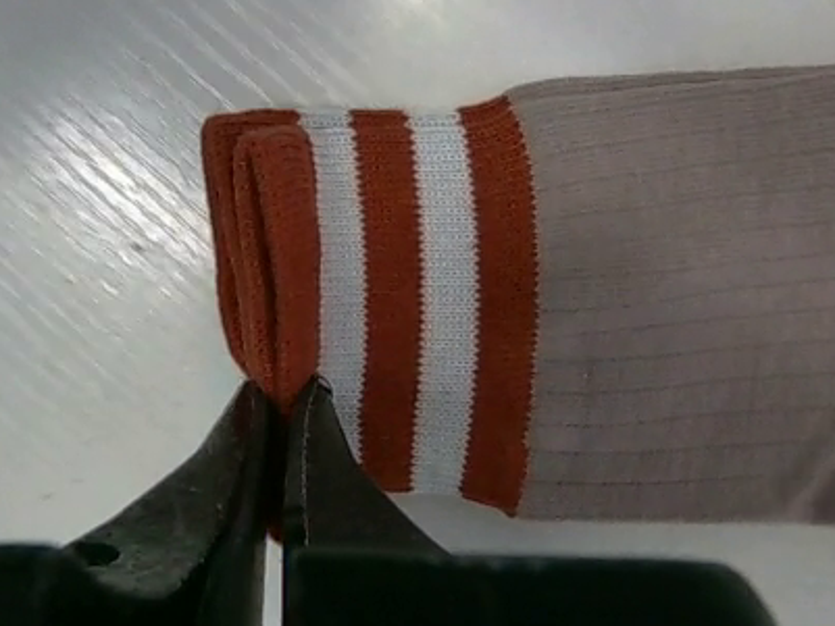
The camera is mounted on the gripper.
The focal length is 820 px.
Prompt: pointing line of jaws within 2.7 cm of the sock at x=627, y=296
Response: No

Prompt: What's the distance from my viewpoint to the sock at x=627, y=296, in cm? Just the number.
Response: 14.5

